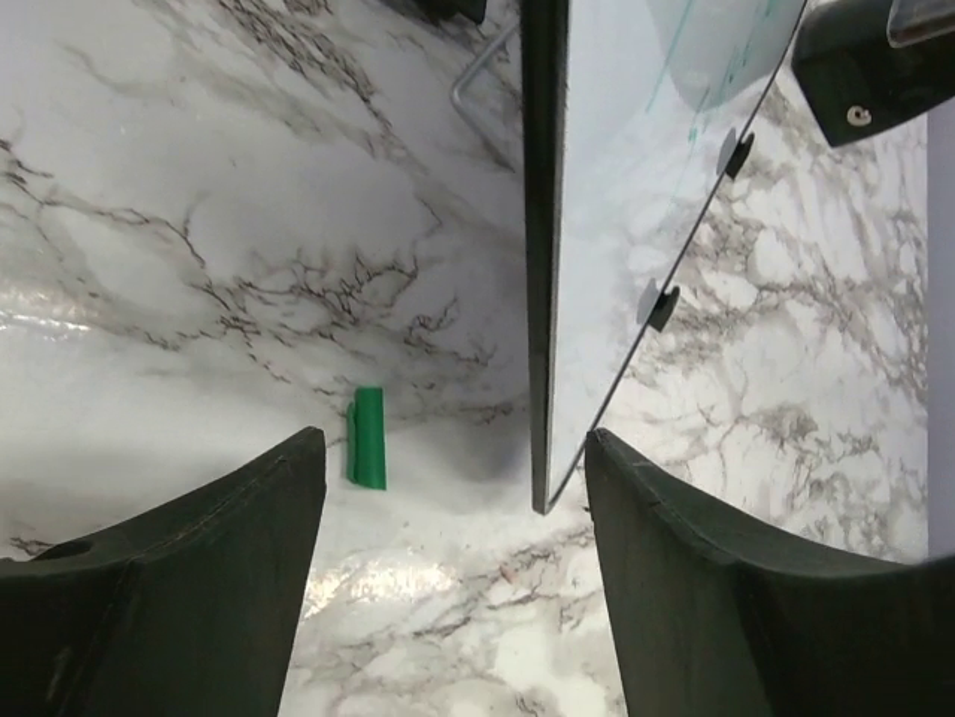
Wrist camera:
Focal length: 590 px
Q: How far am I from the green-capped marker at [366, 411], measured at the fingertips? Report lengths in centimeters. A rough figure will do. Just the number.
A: 10
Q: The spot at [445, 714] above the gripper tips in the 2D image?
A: no
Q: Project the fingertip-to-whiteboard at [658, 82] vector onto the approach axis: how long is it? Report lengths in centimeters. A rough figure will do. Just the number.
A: 6
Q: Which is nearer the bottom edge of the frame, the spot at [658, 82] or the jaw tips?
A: the jaw tips
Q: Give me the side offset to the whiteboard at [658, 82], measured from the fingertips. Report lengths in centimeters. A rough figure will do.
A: right: 5
